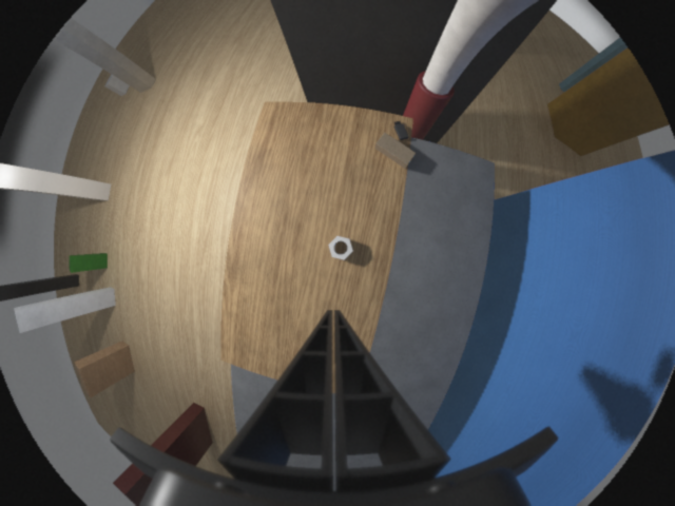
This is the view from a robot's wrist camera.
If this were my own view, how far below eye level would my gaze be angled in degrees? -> 85
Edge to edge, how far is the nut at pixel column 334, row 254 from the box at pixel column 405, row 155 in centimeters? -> 18
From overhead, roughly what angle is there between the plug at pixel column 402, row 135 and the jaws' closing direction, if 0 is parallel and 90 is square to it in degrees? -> 73
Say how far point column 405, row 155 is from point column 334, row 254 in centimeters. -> 23
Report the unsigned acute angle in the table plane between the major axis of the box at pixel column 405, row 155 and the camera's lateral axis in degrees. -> 35
